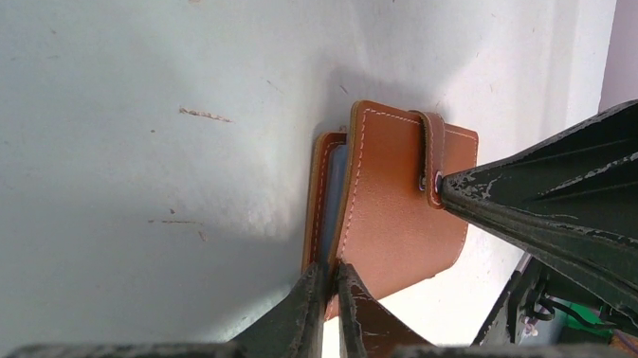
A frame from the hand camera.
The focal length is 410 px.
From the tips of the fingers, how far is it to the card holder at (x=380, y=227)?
0.026 meters

